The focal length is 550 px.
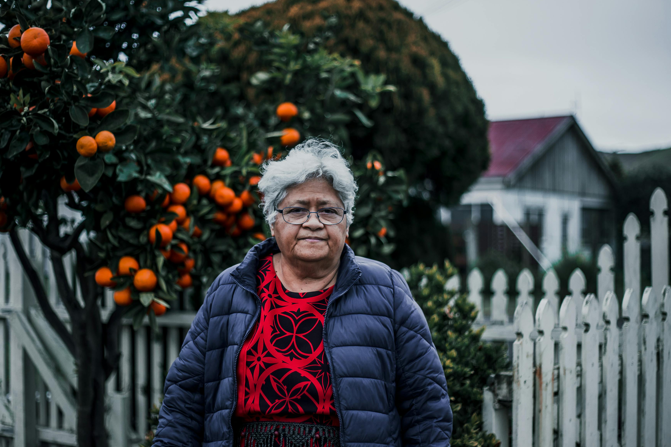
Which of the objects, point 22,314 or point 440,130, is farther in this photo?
point 440,130

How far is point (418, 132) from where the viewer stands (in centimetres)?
498

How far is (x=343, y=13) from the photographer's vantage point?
15.7 feet

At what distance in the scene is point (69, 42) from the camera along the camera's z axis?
2.23 m

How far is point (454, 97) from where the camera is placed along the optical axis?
5459 mm

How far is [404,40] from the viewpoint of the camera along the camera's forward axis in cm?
503

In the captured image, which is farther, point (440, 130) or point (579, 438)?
point (440, 130)

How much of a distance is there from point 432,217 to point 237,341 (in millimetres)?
5274

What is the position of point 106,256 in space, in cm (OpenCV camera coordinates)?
(-100, 14, 237)

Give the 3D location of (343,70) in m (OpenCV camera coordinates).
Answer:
(0.05, -0.95, 3.44)

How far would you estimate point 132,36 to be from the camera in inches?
110

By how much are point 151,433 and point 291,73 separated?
7.15 feet

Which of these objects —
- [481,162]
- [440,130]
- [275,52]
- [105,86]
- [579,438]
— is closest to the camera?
[105,86]

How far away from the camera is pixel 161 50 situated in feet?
9.46

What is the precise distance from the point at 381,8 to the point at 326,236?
12.9 ft

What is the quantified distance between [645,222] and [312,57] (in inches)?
678

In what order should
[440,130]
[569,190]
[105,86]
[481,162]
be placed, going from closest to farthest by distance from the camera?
[105,86], [440,130], [481,162], [569,190]

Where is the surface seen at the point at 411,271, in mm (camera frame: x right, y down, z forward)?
(449, 288, 3275)

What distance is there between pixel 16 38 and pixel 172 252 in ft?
3.40

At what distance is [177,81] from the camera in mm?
3722

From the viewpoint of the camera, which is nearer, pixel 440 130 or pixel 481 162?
pixel 440 130

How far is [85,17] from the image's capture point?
2215 mm

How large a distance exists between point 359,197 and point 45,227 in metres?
1.63
